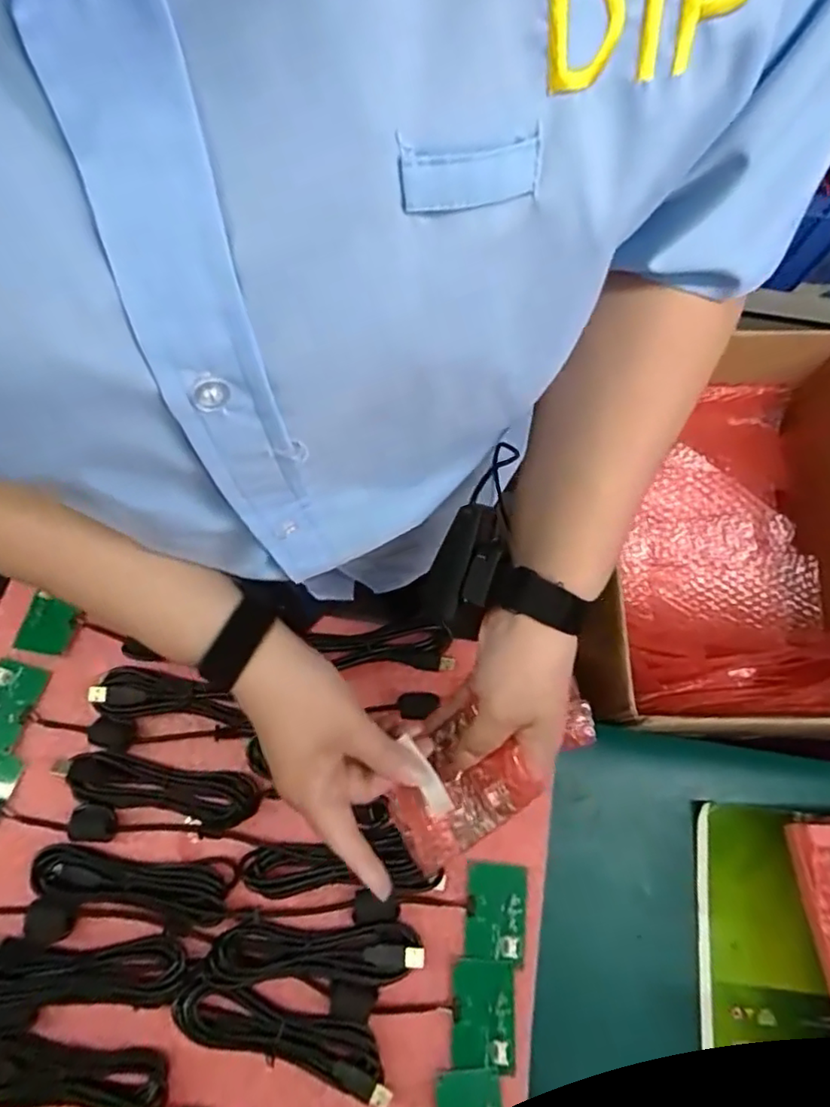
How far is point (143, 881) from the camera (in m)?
0.443
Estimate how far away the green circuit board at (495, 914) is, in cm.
46.3
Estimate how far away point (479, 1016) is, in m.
0.438
